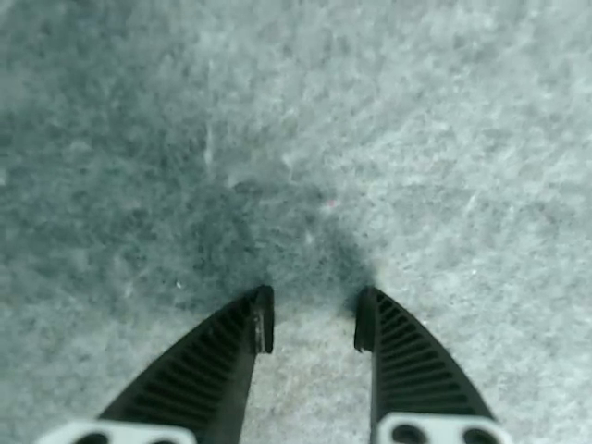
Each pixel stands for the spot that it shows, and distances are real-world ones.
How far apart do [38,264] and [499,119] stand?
13.2 centimetres

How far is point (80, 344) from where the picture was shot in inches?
4.82

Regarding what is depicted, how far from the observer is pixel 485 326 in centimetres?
12.2

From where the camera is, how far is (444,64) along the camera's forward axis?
0.348 ft

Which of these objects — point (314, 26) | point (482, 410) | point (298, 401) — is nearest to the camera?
point (482, 410)

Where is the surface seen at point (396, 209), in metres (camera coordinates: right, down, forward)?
(0.025, -0.004, 0.114)

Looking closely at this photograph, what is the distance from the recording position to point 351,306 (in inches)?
4.76

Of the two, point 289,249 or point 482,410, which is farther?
point 289,249

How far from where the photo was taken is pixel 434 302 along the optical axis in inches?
4.73

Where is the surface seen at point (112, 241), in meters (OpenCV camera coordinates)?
(-0.053, 0.005, 0.116)

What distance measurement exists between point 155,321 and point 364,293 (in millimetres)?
61

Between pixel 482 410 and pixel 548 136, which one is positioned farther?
pixel 548 136

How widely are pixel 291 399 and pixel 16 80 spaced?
11.7 cm

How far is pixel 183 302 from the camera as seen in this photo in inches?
4.72

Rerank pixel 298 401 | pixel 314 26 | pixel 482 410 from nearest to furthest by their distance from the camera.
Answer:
pixel 482 410
pixel 314 26
pixel 298 401

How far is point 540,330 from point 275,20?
4.45 inches

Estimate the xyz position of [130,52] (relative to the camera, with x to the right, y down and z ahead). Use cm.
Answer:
(-4.4, -4.3, 10.6)

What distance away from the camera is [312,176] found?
0.11m

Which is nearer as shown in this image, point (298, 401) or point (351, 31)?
point (351, 31)

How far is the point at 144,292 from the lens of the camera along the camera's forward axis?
0.12 metres

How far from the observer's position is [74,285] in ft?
0.39

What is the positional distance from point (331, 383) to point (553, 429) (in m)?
0.07

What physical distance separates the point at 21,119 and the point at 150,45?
4.0 centimetres
